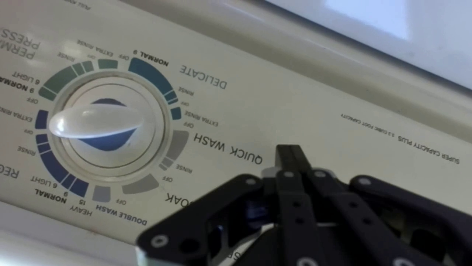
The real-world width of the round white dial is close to two centimetres.
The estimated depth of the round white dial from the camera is fourteen centimetres.
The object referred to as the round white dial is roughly five centimetres long.
